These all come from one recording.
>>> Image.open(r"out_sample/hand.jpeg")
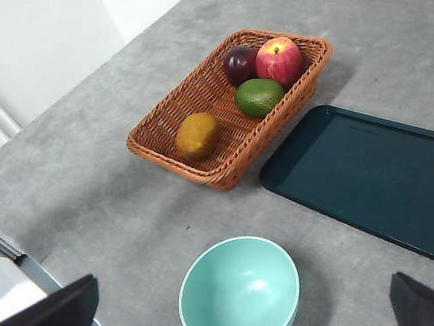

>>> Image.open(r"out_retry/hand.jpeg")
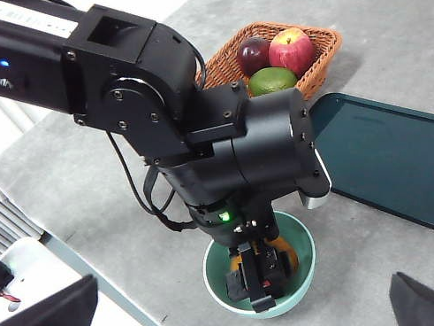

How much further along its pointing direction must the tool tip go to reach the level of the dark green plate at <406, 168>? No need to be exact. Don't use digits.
Thirty-six centimetres

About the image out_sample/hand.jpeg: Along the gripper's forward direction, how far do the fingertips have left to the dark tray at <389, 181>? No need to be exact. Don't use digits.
Thirty-four centimetres

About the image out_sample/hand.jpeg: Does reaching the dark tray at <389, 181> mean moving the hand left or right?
Right

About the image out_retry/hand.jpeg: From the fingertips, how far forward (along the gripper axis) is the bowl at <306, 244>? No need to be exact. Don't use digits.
Twenty-six centimetres

